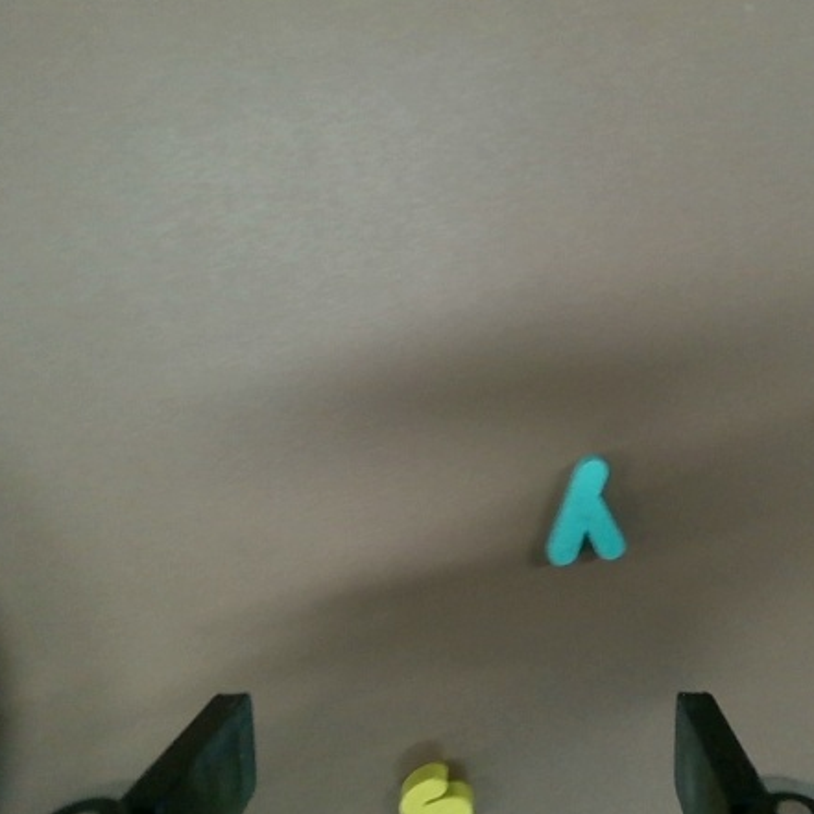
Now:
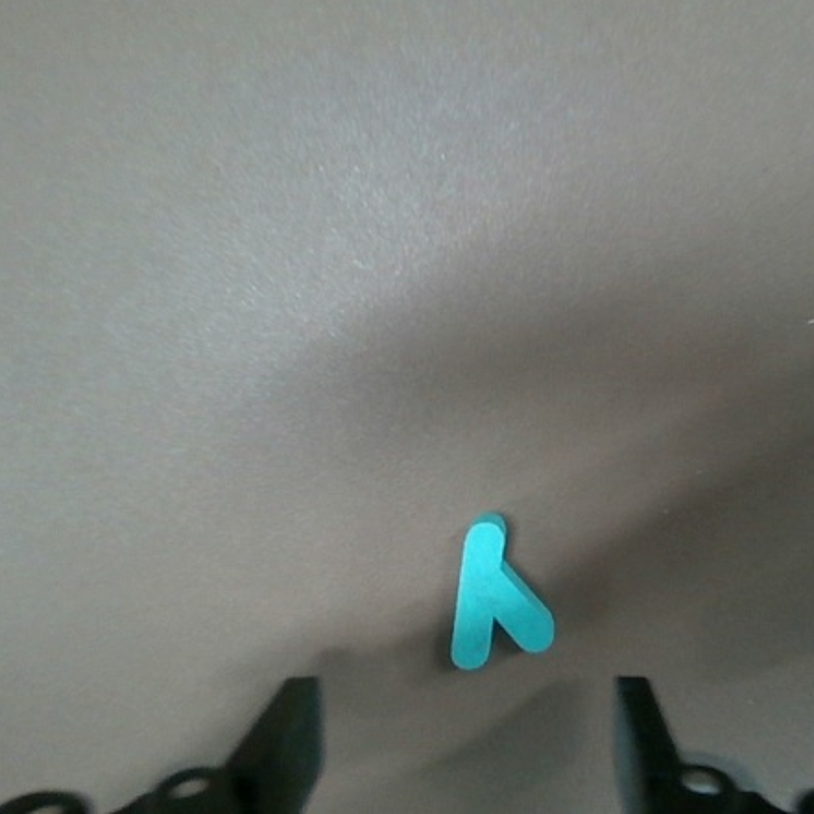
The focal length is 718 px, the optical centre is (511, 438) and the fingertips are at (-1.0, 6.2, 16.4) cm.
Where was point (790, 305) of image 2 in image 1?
out of view
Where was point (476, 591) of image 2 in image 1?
[576, 509]
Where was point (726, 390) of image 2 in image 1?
[767, 399]
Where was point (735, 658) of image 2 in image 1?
[734, 587]
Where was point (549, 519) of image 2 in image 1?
[632, 468]
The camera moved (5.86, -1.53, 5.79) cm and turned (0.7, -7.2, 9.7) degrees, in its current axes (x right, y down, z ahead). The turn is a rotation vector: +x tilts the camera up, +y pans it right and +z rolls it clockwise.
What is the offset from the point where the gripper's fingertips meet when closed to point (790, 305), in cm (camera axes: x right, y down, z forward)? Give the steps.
Match in image 1: out of view, so can't triangulate
Depth by eye ≈ 15.2 cm
Right of the camera = (x - centre x) * depth / focal length = (790 - 511) * 15.2 / 718 = 5.9 cm
Down from the camera = (y - centre y) * depth / focal length = (305 - 438) * 15.2 / 718 = -2.8 cm
From the fingertips = (right, down, depth) - fingertips = (5.9, -2.8, 15.2) - (-1.0, 6.2, 16.4) = (6.9, -9.0, -1.2) cm
Between the fingers? no
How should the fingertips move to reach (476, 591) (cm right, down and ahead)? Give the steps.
Match in image 1: (576, 509)
Lens distortion: small
With the camera's turn undone = (576, 509) rotated by (-0.7, 7.2, -9.7) degrees = (680, 499)
Disparity in x = 680 - 476 = 204 px
Pixels from centre = 680 - 511 = 169 px
Depth = (focal length * move right - pixels from centre * move ahead) / disparity = (718 * 5.86 - 169 * 5.79) / 204 = (4207.48 - 978.51) / 204 = 3228.97 / 204 = 15.8 cm
Right of the camera = (x - centre x) * depth / focal length = (476 - 511) * 15.8 / 718 = -0.8 cm
Down from the camera = (y - centre y) * depth / focal length = (591 - 438) * 15.8 / 718 = 3.4 cm
From the fingertips = (right, down, depth) - fingertips = (-0.8, 3.4, 15.8) - (-1.0, 6.2, 16.4) = (0.2, -2.8, -0.6) cm
Between the fingers? no
